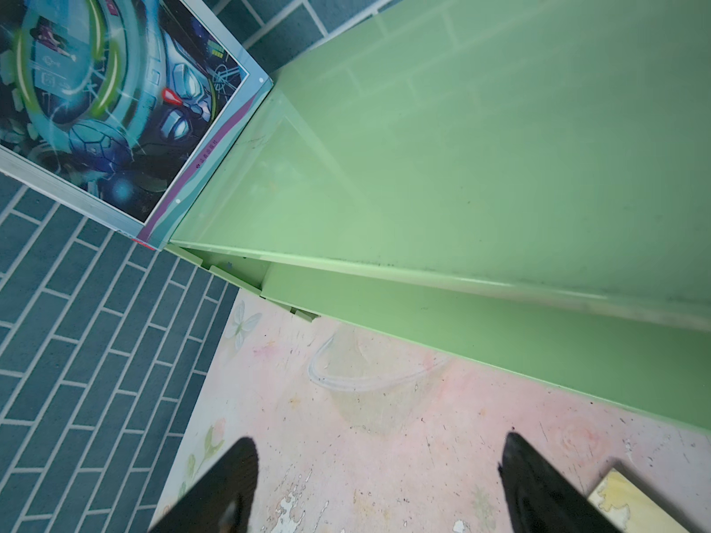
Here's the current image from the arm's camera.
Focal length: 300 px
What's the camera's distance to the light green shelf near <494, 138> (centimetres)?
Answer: From the look of it, the light green shelf near <494, 138> is 11.7 cm from the camera.
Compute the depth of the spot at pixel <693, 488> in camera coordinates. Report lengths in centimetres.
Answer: Looking through the camera, the spot at pixel <693, 488> is about 21.1 cm away.
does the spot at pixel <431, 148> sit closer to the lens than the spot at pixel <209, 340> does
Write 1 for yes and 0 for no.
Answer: 1
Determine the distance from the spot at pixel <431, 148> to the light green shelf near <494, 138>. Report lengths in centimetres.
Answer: The distance of the spot at pixel <431, 148> from the light green shelf near <494, 138> is about 2.7 cm.
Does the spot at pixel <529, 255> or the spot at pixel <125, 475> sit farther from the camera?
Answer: For the spot at pixel <529, 255> versus the spot at pixel <125, 475>, the deeper object is the spot at pixel <125, 475>.
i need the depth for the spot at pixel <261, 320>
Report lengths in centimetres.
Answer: The z-distance from the camera to the spot at pixel <261, 320> is 64.0 cm.
